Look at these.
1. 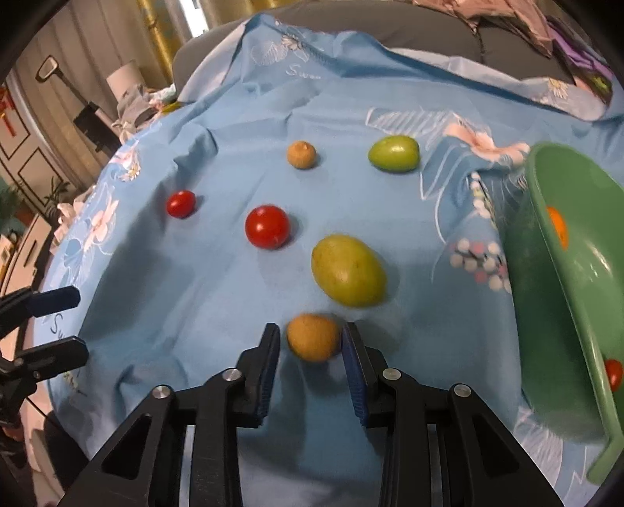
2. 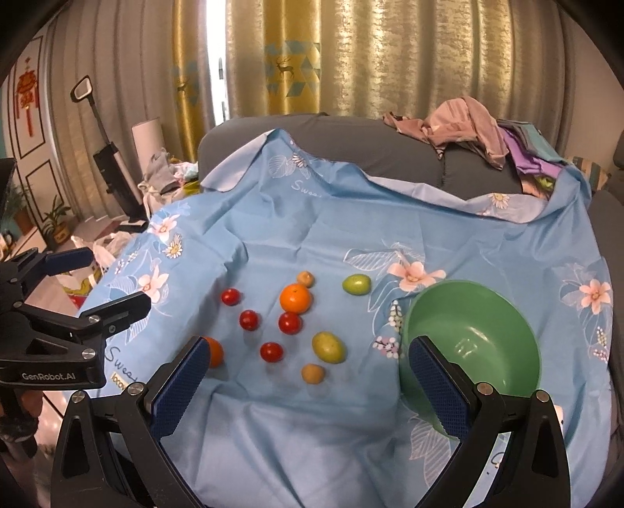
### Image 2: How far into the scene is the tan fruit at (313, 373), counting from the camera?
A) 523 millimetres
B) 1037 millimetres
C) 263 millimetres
C

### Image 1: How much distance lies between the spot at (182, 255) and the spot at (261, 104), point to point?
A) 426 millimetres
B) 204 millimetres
B

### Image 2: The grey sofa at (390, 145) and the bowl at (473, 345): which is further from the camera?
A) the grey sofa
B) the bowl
A

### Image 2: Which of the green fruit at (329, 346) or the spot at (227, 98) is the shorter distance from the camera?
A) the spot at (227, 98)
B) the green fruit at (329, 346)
B

